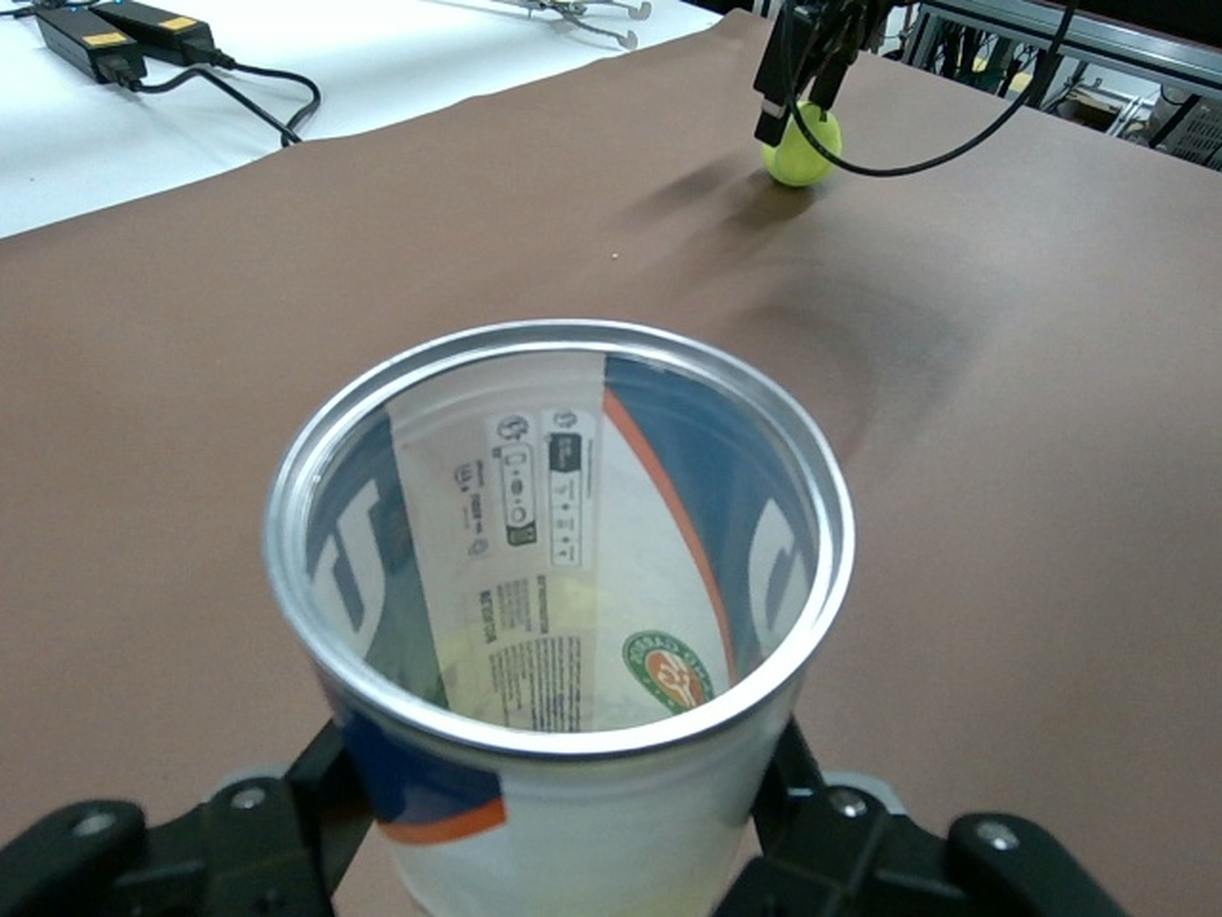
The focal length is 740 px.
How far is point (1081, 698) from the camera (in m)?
0.320
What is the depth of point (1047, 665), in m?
0.330
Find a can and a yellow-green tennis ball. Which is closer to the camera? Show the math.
Can: pixel (558, 543), depth ≈ 15.1 cm
Yellow-green tennis ball: pixel (791, 161), depth ≈ 60.9 cm
Depths: 15.1 < 60.9
Closer to the camera: can
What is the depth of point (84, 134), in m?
0.573
